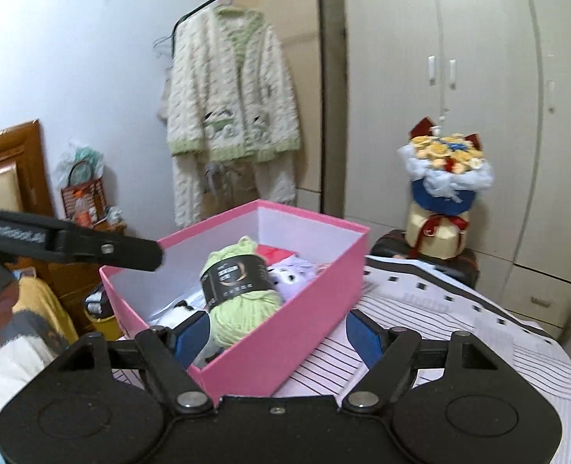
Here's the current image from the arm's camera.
> Estimate how far from the lens the knitted cardigan near <230, 98> is. Answer in a sentence.
The camera is 38.0 in from the knitted cardigan near <230, 98>.
> Estimate how far point <59, 352> lies from the knitted cardigan near <230, 98> in the physical scene. Answer in a sentence.
It comes to 41.0 in.
> The skein near <238, 292> and point <59, 352>: which is further from the camera? Answer in a sentence.
Point <59, 352> is the farther one.
> How far into the scene is point <85, 145>, counting from the camera? Answer in a sentence.
Point <85, 145> sits about 44.0 in away.
> Looking at this photo, what's the depth of point <312, 92>? Answer in a sentence.
It's 44.5 in away.
> Order point <316, 168> and point <518, 224> by distance to the camera: which is closest? Answer in a sentence.
Point <518, 224> is the nearer one.
> Looking at this photo, what's the depth of point <238, 387>? Answer in a sentence.
The camera is 8.1 in from point <238, 387>.
